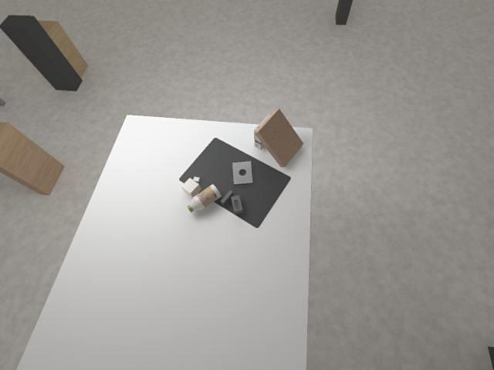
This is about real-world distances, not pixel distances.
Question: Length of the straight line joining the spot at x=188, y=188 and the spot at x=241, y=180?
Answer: 21.6 centimetres

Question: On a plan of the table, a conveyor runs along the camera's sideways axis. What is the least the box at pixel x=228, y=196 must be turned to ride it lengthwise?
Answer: 53 degrees

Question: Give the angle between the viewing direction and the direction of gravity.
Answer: 27 degrees

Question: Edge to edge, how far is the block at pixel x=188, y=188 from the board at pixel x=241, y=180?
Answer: 13.4 centimetres

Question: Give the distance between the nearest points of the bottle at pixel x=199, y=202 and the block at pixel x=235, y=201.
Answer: 3.9 centimetres

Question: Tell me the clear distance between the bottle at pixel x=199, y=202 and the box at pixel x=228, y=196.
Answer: 1.2 centimetres

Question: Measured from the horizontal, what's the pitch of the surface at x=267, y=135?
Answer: 44 degrees

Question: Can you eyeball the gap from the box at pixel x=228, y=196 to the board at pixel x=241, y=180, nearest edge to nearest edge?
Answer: 3.6 centimetres

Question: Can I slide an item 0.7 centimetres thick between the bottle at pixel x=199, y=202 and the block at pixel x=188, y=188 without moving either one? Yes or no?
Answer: yes

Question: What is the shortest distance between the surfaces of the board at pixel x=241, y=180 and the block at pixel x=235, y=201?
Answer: 5.8 centimetres

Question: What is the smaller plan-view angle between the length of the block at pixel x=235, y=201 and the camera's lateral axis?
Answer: 77 degrees

